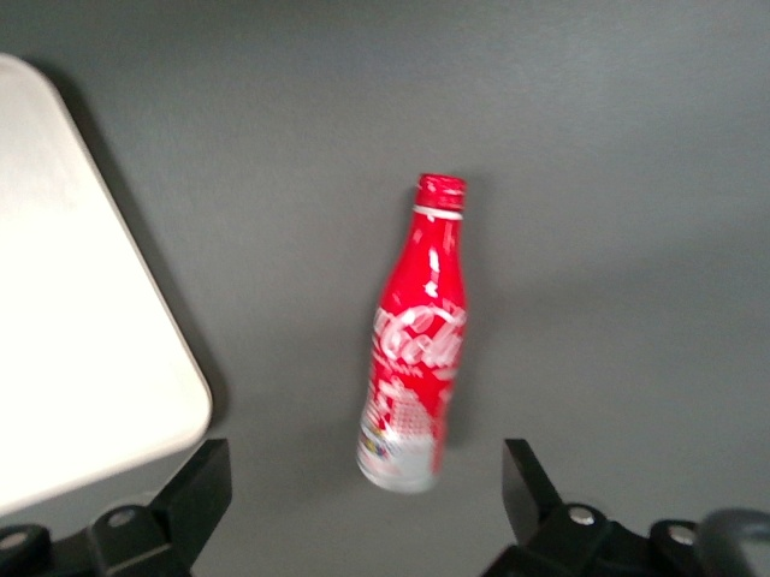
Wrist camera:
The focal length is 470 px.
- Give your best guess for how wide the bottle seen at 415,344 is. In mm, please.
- about 54 mm
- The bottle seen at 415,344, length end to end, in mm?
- about 191 mm
